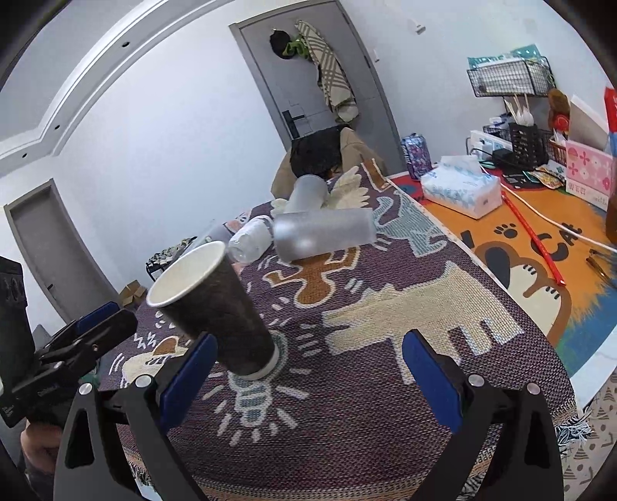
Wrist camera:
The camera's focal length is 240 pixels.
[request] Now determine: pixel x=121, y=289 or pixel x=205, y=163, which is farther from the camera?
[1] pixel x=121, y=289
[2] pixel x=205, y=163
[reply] 1
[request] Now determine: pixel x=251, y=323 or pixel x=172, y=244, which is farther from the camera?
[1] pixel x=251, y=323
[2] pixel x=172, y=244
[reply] 2
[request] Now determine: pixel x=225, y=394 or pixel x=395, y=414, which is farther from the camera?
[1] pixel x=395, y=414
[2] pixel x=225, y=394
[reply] 2
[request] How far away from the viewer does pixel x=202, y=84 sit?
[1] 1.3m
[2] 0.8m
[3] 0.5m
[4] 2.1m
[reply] 1
